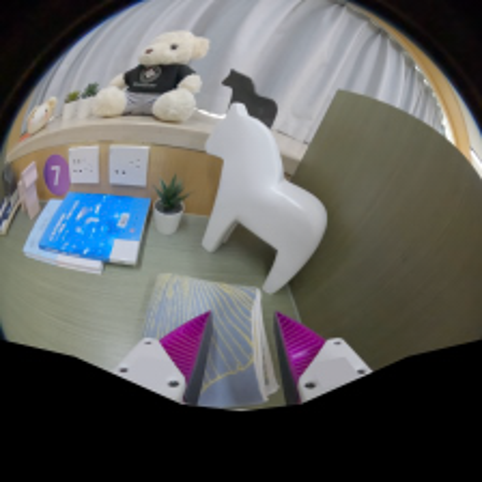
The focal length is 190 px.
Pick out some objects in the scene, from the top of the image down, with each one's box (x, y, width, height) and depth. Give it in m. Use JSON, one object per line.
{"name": "black horse figurine", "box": [222, 69, 56, 60], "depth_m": 0.324}
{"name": "white horse figurine", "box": [202, 103, 125, 192], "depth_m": 0.257}
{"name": "white wall socket", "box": [110, 146, 38, 41], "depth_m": 0.297}
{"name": "small potted succulent", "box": [153, 174, 36, 61], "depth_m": 0.350}
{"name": "blue book", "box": [39, 194, 112, 71], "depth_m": 0.274}
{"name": "gray patterned notebook", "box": [144, 273, 134, 136], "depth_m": 0.215}

